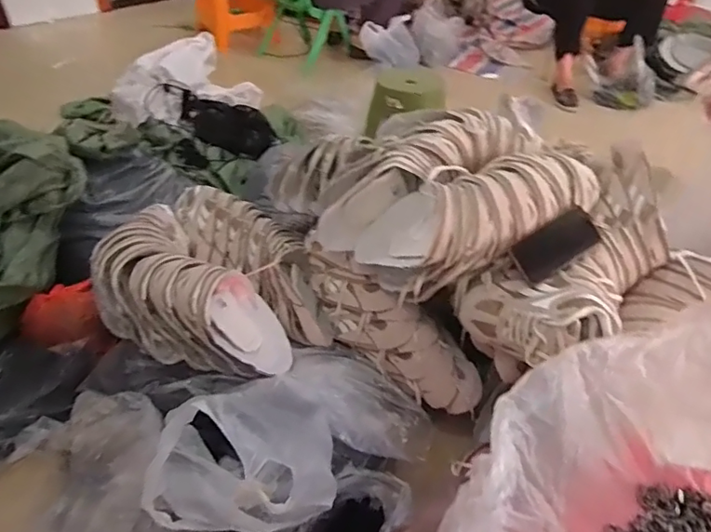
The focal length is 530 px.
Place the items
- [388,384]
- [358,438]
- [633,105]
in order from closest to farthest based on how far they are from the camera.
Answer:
[358,438] → [388,384] → [633,105]

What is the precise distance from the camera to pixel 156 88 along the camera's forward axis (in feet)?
6.014

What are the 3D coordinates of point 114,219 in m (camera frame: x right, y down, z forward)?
(-0.653, -0.127, 1.426)

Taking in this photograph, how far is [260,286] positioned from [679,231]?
1.038m

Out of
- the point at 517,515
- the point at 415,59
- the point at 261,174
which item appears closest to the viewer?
the point at 517,515

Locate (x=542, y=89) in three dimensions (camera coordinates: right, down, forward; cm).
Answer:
(84.7, -80.1, 239.5)

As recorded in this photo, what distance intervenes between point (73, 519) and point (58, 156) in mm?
862

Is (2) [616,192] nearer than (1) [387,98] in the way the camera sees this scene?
Yes

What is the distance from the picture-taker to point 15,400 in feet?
3.449

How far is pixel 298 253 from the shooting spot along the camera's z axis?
3.718ft

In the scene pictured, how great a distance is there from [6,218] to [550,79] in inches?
86.88

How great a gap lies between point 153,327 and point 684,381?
82.7 centimetres

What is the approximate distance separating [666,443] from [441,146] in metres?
0.622

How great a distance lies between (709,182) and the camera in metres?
1.242

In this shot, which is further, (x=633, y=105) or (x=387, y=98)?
(x=633, y=105)

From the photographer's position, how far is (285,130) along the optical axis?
1.978m

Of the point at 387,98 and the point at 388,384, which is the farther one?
the point at 387,98

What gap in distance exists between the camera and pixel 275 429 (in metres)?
0.809

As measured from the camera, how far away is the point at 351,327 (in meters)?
1.051

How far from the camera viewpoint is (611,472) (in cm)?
50.2

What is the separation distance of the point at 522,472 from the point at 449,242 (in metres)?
0.474

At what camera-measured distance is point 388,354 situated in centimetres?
101.5

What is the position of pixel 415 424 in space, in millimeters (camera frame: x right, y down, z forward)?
(112, 297, 986)
